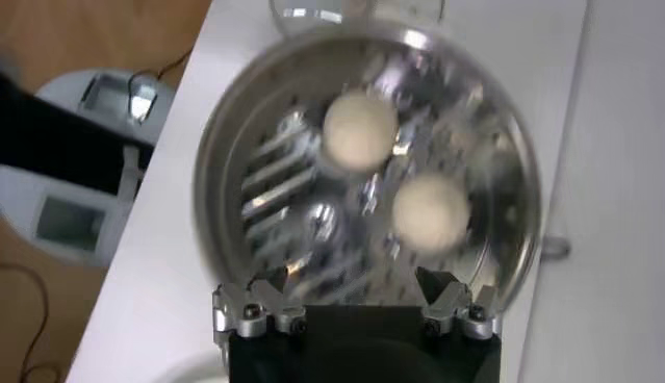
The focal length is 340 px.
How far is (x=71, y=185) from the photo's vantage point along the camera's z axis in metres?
0.951

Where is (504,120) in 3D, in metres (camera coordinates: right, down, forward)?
(0.157, -0.065, 0.308)

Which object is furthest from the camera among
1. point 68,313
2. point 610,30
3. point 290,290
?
point 68,313

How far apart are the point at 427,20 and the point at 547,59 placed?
21.6cm

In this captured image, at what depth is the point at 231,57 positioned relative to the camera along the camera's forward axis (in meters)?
0.521

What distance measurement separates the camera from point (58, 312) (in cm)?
109.5

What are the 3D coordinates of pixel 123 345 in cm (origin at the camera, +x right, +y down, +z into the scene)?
(-28.0, 20.5, 45.5)

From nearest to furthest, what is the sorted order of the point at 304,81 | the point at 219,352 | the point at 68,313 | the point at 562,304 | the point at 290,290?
the point at 290,290
the point at 304,81
the point at 219,352
the point at 562,304
the point at 68,313

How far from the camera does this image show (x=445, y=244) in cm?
32.3

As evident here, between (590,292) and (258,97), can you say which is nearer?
(258,97)

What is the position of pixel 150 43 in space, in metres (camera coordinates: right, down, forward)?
(-0.682, -0.554, 1.276)

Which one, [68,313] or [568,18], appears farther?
[68,313]

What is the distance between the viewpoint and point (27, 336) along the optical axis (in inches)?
42.18

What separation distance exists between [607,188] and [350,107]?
478mm

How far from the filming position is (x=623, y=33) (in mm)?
576

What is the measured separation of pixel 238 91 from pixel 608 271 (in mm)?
592

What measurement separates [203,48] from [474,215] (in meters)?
0.453

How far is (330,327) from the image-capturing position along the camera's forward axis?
0.150m

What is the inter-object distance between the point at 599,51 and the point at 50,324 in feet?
5.223

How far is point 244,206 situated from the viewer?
34.4 cm

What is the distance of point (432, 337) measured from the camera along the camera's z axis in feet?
0.477

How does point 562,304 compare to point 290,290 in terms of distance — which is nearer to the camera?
point 290,290

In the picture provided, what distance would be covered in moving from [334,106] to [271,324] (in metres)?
0.235
